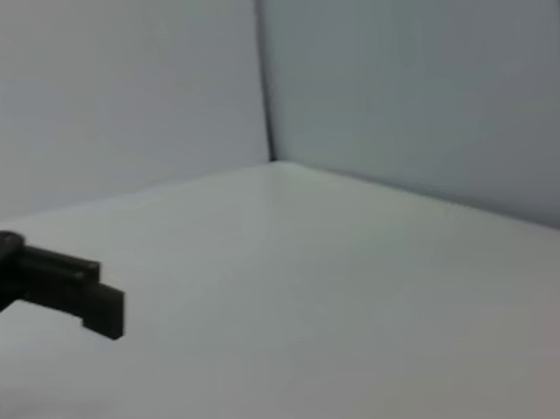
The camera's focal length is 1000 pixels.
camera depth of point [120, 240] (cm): 80
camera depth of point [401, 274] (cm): 67
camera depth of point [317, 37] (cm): 90
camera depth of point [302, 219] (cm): 81
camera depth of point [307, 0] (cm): 90
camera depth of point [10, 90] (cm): 86
